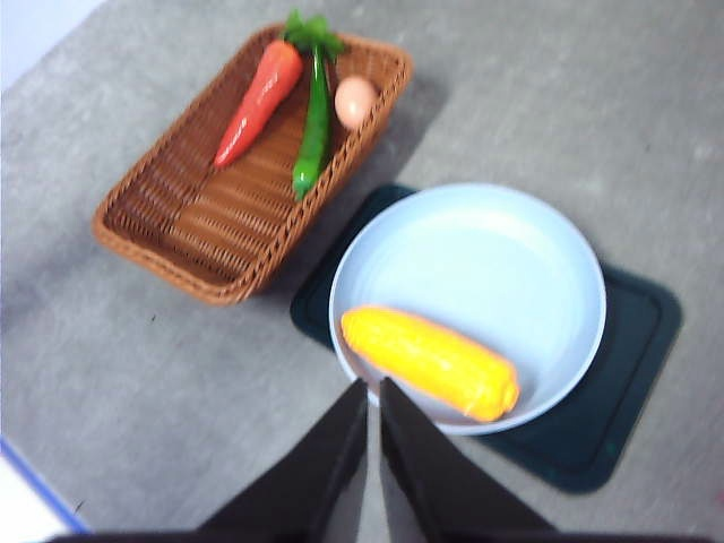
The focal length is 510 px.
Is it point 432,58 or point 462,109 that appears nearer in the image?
point 462,109

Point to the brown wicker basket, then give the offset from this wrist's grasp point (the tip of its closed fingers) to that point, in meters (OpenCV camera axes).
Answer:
(216, 216), offset (-0.152, -0.082, 0.376)

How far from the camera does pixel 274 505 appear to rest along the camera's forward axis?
0.070 metres

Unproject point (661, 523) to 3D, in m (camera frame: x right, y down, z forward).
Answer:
(0.175, 0.153, 0.308)

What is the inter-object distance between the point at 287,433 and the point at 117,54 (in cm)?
60.4

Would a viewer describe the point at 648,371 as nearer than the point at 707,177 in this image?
Yes

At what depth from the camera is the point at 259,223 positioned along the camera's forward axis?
0.483 metres

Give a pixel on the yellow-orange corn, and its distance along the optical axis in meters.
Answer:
(430, 360), 0.341 meters

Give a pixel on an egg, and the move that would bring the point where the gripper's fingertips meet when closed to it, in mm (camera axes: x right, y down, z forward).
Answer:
(356, 101), offset (-14, -188, 355)

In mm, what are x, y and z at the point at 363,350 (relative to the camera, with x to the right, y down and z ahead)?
(-5, 59, 373)

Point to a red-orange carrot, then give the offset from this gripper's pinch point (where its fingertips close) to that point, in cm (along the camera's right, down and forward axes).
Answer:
(261, 101), offset (-11.0, -19.9, 39.0)

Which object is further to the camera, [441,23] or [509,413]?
[441,23]

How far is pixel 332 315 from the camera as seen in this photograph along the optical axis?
393 mm

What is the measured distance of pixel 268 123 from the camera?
550 mm

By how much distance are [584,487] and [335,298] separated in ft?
0.702

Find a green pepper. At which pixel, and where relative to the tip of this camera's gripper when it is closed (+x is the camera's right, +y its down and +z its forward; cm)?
(311, 136), offset (-5.7, -15.6, 36.0)

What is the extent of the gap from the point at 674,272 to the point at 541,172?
13.6 centimetres

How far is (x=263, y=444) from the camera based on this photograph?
0.387m

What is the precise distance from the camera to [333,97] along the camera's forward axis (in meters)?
0.520

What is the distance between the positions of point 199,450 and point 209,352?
8.1 centimetres

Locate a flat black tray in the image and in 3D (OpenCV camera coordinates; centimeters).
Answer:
[634,341], at (18.5, 5.0, 36.1)

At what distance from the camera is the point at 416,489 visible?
0.241 ft

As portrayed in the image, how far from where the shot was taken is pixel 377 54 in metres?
0.491
